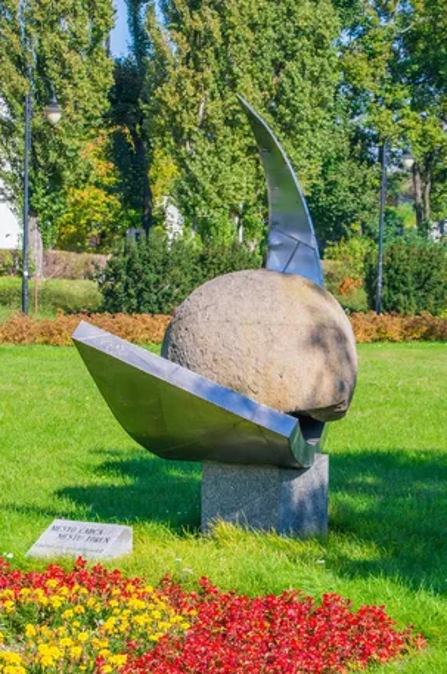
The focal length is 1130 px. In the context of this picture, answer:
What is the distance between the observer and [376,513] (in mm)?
8571

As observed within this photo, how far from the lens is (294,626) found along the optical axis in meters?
5.61

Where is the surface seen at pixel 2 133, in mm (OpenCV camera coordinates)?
(-6527, -6004, 33407)

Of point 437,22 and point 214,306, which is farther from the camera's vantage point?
point 437,22

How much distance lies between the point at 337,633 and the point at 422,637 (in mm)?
596

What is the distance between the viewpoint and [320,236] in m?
48.1

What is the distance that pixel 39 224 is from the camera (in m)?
34.9

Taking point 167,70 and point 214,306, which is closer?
point 214,306

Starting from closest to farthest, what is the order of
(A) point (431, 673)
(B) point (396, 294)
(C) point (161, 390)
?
(A) point (431, 673)
(C) point (161, 390)
(B) point (396, 294)

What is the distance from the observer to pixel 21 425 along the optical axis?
1253cm

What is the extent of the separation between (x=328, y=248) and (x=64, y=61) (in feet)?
49.3

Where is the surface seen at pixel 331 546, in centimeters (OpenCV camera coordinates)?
(73, 141, 763)

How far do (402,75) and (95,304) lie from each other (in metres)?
22.3

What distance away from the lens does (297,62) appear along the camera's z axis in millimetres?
36320

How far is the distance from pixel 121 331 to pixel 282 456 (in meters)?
15.9

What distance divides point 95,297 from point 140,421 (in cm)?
2239

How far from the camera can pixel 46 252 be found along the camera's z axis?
123 ft

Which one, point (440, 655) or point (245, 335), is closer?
point (440, 655)

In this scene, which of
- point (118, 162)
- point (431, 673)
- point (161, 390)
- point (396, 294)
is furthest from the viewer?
point (118, 162)

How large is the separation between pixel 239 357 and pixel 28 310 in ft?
63.8

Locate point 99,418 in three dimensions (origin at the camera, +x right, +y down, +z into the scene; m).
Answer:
(-1.45, 0.95, 13.25)

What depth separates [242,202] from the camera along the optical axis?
35.1 metres

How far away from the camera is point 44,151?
109 feet
